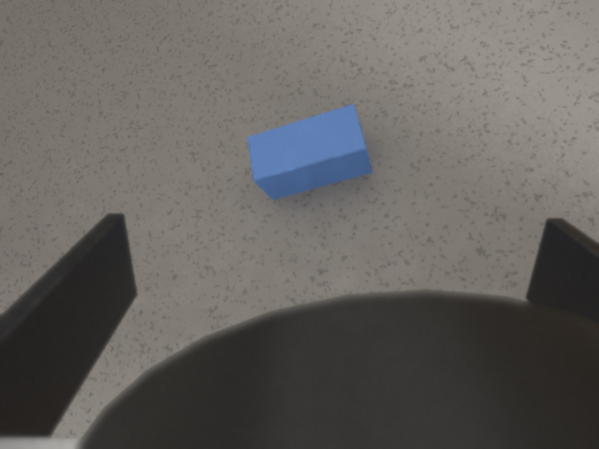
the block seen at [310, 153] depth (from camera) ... 22.0 cm
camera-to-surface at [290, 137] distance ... 22.6 cm
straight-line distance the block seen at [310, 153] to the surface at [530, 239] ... 11.4 cm
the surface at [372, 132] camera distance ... 24.7 cm
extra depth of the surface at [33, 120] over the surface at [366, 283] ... 10.8 cm
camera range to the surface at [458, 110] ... 23.6 cm
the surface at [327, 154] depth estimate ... 21.7 cm
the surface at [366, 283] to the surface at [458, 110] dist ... 10.7 cm
